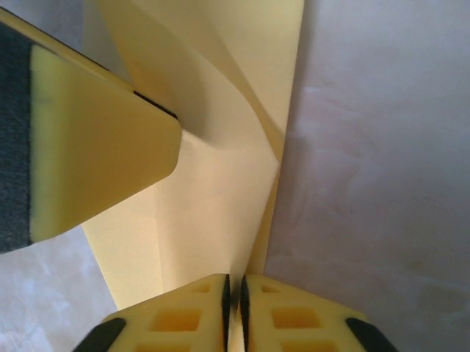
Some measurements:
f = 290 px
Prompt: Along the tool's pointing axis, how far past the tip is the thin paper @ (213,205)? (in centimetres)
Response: 1.5 centimetres

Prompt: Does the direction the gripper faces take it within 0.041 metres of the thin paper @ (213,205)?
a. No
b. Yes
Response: b

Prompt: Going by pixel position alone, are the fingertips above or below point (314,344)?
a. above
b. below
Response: a

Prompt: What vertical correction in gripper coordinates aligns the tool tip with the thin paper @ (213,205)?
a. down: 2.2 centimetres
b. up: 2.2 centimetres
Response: b

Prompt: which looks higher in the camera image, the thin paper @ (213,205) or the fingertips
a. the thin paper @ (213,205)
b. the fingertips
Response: a

